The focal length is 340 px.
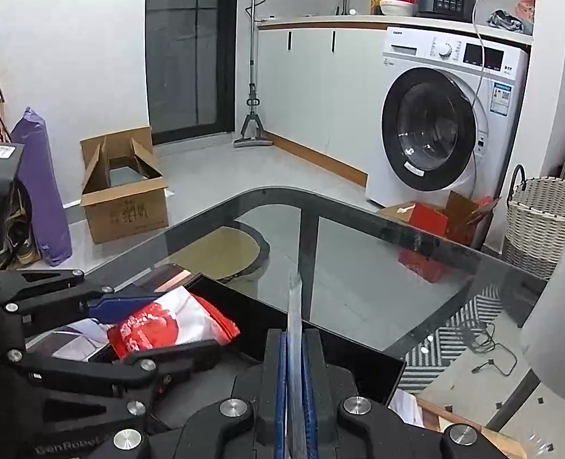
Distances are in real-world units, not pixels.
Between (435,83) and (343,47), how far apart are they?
2.217 feet

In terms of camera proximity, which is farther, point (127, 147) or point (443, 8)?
point (127, 147)

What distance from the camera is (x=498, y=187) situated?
1.066m

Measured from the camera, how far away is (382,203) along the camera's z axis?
151.8cm

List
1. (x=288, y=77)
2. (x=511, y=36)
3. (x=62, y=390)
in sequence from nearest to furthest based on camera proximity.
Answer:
(x=62, y=390), (x=511, y=36), (x=288, y=77)

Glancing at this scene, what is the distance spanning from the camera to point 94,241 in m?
1.211

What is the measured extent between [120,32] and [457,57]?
1322 millimetres

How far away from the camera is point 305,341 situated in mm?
109

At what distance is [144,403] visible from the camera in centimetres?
11.9

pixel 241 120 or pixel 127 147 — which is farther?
pixel 241 120

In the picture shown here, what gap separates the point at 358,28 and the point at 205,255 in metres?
1.441

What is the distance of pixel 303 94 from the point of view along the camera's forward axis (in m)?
1.921

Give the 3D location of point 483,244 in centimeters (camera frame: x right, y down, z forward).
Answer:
(79.2, 4.4, 118.3)

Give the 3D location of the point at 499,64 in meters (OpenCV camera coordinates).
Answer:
(0.716, -0.571, 0.883)

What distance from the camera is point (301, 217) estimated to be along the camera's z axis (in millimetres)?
618

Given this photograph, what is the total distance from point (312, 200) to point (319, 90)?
4.627ft

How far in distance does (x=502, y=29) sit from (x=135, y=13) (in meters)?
1.455

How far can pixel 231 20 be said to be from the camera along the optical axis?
1.986m

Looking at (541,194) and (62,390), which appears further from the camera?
(541,194)

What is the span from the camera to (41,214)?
103.5 cm

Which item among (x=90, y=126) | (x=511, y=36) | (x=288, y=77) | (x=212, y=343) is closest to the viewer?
(x=212, y=343)

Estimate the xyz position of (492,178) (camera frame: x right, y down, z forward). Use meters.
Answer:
(0.754, -0.200, 1.063)

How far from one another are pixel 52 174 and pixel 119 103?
44.9cm
